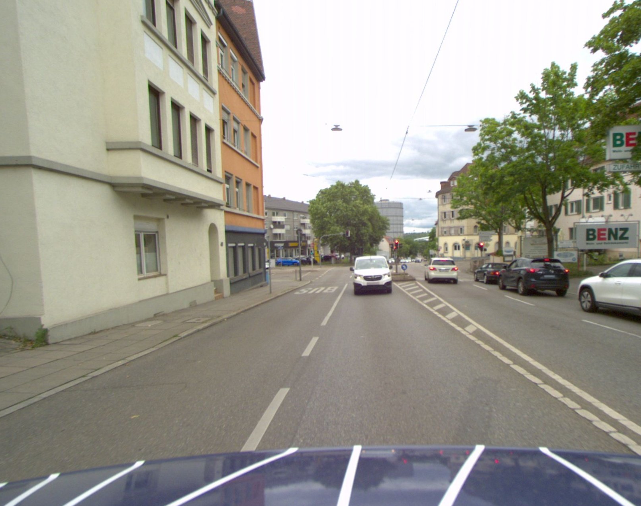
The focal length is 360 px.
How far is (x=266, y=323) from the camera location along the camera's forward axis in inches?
419

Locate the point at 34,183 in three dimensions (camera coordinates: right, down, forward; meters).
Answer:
(-5.55, -1.35, 7.84)

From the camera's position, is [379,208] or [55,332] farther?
[379,208]

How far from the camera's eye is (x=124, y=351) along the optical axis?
7944 millimetres

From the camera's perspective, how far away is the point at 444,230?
69.3m

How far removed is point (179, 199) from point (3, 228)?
450 centimetres

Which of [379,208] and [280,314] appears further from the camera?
[379,208]

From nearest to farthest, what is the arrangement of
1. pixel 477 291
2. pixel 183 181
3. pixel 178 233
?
pixel 183 181 < pixel 178 233 < pixel 477 291

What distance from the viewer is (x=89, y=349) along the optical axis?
8067 millimetres

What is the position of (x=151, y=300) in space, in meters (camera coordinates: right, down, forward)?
(-5.09, 1.48, 11.74)

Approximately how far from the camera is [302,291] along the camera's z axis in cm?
2176

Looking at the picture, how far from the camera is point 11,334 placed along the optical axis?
7.78m

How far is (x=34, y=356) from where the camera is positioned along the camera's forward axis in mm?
7461

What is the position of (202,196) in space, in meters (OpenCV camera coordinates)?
(-4.07, -2.00, 13.51)

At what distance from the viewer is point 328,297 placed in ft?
55.8

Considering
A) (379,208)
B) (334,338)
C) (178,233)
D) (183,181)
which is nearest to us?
(334,338)

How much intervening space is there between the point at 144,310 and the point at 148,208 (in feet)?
10.1

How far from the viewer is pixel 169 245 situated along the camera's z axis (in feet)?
41.8

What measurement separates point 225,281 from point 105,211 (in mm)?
7827

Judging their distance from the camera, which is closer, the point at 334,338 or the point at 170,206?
the point at 334,338

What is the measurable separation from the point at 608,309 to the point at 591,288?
0.88 metres

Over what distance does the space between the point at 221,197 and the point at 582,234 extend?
85.0ft

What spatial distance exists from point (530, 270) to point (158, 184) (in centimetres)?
1384
